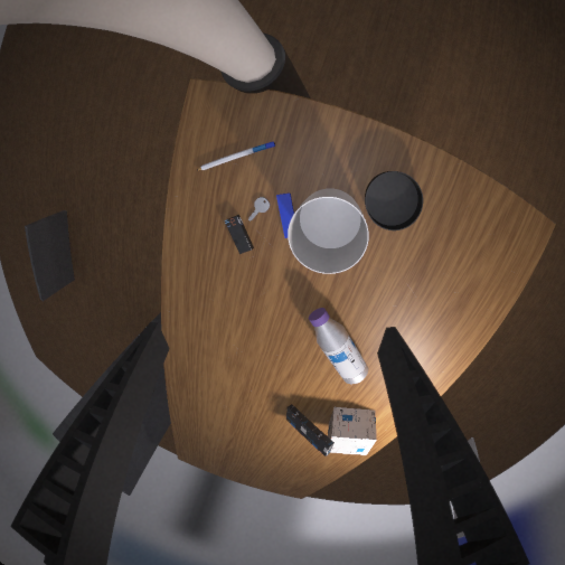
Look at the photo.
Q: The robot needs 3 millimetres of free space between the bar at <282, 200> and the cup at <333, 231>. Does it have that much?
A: Yes
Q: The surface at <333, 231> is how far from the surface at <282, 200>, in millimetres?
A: 83
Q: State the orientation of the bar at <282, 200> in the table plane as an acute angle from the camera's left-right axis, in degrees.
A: 79
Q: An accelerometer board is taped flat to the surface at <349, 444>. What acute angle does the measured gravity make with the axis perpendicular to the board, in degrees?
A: 0
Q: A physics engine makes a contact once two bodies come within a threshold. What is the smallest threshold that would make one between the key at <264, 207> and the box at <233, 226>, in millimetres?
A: 11
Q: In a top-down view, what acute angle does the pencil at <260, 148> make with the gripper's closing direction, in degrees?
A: 15
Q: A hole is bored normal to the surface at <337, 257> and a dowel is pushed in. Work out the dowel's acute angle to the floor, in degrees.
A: 1
